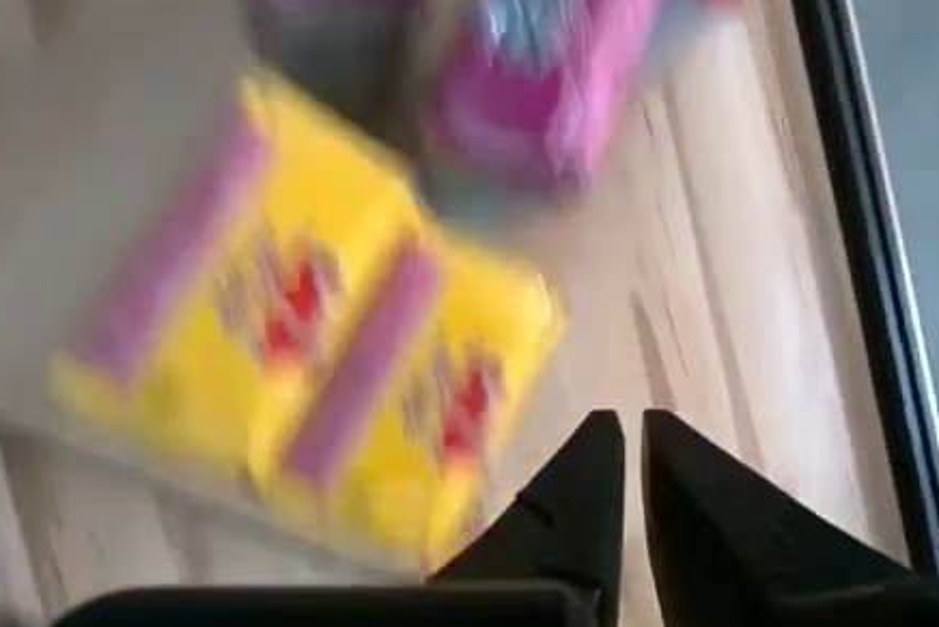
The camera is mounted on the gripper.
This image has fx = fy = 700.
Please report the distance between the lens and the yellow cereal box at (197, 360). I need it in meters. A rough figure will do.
0.13m
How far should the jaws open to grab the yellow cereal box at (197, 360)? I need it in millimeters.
38mm
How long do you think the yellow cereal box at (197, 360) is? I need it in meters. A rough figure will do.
0.07m
